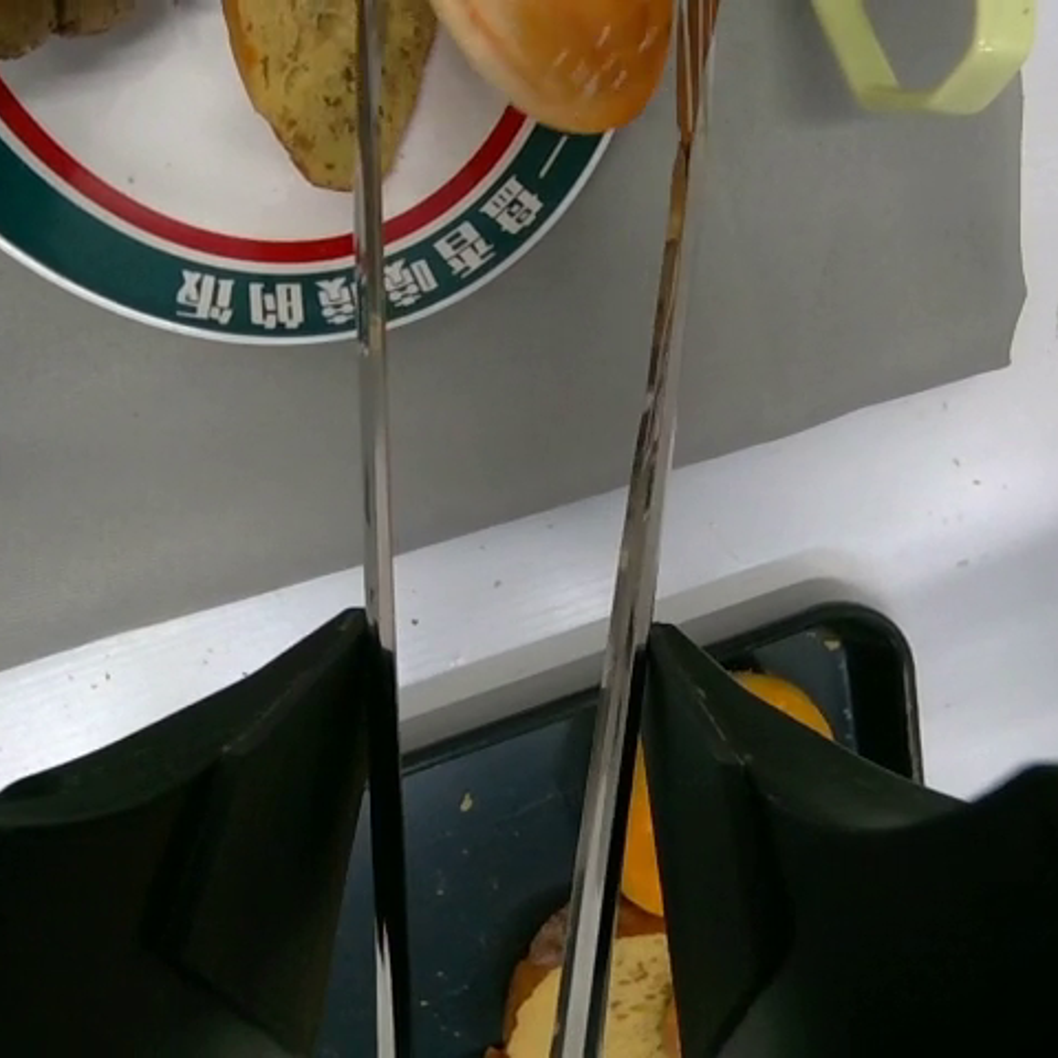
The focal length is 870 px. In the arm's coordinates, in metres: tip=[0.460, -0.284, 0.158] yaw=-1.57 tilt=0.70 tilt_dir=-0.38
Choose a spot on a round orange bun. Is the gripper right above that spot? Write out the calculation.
Round orange bun: pixel (554, 47)
Spot straight below the gripper: (401, 494)
Offset right in the image ≈ 0.029 m
Offset up in the image ≈ 0.112 m
Image right, in the arm's axes = (cos(yaw), sin(yaw)) = (cos(-1.57), sin(-1.57)) = (0.001, -1.000)
Image up, in the arm's axes = (-sin(yaw), cos(yaw)) = (1.000, 0.001)
Move = offset right × image right + offset up × image up = 0.029 × (0.001, -1.000) + 0.112 × (1.000, 0.001) = (0.112, -0.029) m
Target = tip + move = (0.460, -0.284) + (0.112, -0.029) = (0.572, -0.313) m
Length of the move = √(0.112² + (-0.029)²) = 0.116 m
Lined up (within 0.02 m)? 0.116 ≥ 0.02, so no
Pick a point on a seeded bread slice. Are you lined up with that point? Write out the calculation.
Seeded bread slice: pixel (309, 78)
Spot straight below the gripper: (401, 494)
Offset right in the image ≈ -0.023 m
Offset up in the image ≈ 0.109 m
Image right, in the arm's axes = (cos(yaw), sin(yaw)) = (cos(-1.57), sin(-1.57)) = (0.001, -1.000)
Image up, in the arm's axes = (-sin(yaw), cos(yaw)) = (1.000, 0.001)
Move = offset right × image right + offset up × image up = -0.023 × (0.001, -1.000) + 0.109 × (1.000, 0.001) = (0.109, 0.023) m
Target = tip + move = (0.460, -0.284) + (0.109, 0.023) = (0.569, -0.261) m
Length of the move = √(0.109² + 0.023²) = 0.111 m
Lined up (within 0.02 m)? 0.111 ≥ 0.02, so no
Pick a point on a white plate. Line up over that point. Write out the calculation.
White plate: pixel (166, 241)
Spot straight below the gripper: (401, 494)
Offset right in the image ≈ -0.061 m
Offset up in the image ≈ 0.073 m
Image right, in the arm's axes = (cos(yaw), sin(yaw)) = (cos(-1.57), sin(-1.57)) = (0.001, -1.000)
Image up, in the arm's axes = (-sin(yaw), cos(yaw)) = (1.000, 0.001)
Move = offset right × image right + offset up × image up = -0.061 × (0.001, -1.000) + 0.073 × (1.000, 0.001) = (0.073, 0.061) m
Target = tip + move = (0.460, -0.284) + (0.073, 0.061) = (0.533, -0.223) m
Length of the move = √(0.073² + 0.061²) = 0.095 m
Lined up before moving (within 0.02 m)? 0.095 ≥ 0.02, so no
